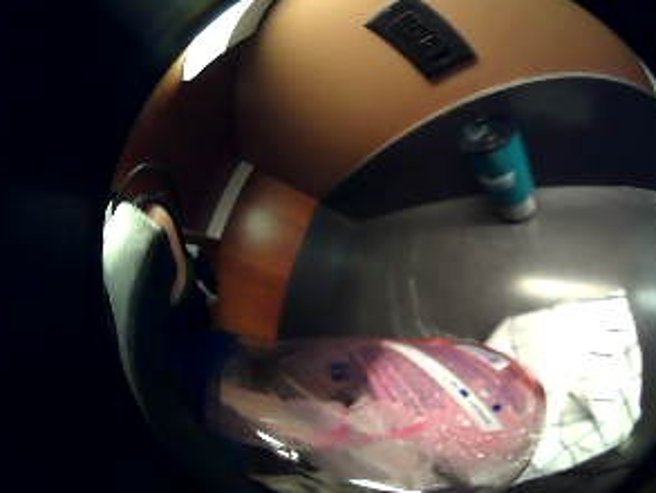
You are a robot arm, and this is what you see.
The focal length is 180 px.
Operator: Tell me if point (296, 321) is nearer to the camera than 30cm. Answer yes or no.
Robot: No.
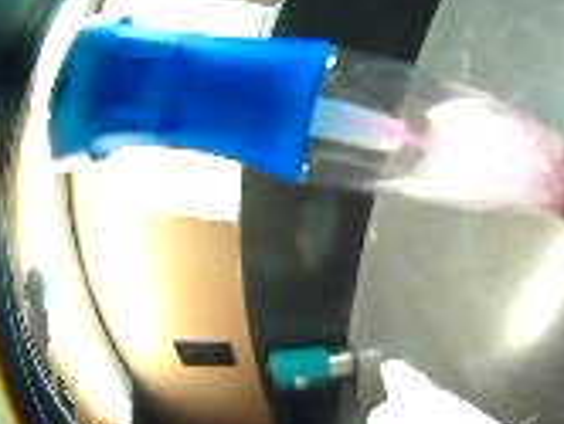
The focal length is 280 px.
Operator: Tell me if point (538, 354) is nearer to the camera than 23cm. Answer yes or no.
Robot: Yes.
